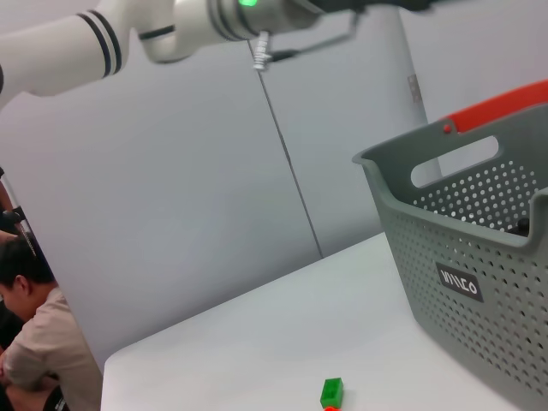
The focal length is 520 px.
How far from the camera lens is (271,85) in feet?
2.73

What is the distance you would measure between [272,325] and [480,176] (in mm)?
320

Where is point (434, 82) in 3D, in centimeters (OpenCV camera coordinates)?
(24.6, -20.0, 82.9)

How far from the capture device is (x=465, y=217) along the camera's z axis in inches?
23.58

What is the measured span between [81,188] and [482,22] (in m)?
0.61

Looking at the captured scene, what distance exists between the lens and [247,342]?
26.30 inches

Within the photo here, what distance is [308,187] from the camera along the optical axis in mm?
877

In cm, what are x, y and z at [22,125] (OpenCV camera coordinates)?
(-36.5, -11.8, 74.6)

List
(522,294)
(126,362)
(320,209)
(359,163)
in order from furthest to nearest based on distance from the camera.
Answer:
(320,209) → (126,362) → (359,163) → (522,294)

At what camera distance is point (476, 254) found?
363 millimetres

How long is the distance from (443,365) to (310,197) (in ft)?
1.43

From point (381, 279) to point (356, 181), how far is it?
0.23m

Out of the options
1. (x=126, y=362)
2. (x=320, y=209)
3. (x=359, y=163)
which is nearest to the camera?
(x=359, y=163)

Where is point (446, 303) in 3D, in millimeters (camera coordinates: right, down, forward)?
(142, 81, 444)

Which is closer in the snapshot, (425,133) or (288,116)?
(425,133)

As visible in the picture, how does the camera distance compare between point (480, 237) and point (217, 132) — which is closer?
point (480, 237)

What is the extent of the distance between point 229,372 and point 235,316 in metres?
0.16

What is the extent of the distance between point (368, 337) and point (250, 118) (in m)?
0.41

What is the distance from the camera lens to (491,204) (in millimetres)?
601

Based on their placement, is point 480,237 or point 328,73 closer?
point 480,237

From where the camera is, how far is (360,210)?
0.91 m

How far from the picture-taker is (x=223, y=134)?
0.82 meters

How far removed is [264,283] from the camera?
34.61 inches
